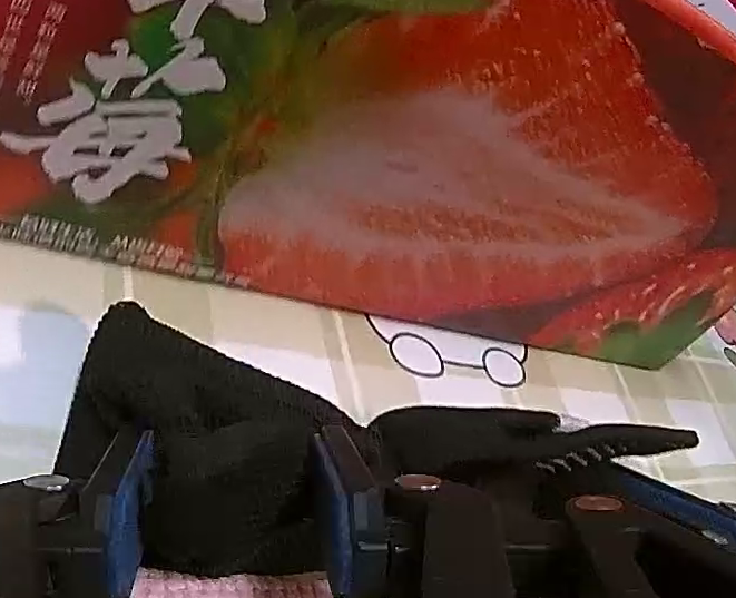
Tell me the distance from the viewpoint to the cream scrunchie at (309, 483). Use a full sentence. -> No cream scrunchie in view, so I can't say.
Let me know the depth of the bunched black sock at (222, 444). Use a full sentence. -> Along the camera's viewing axis, the bunched black sock at (222, 444) is 13.8 cm out.
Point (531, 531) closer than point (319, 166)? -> yes
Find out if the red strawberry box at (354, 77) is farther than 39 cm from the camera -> no
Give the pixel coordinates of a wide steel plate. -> I can't spot any wide steel plate.
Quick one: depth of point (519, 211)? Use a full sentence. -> The image puts point (519, 211) at a depth of 22.5 cm.
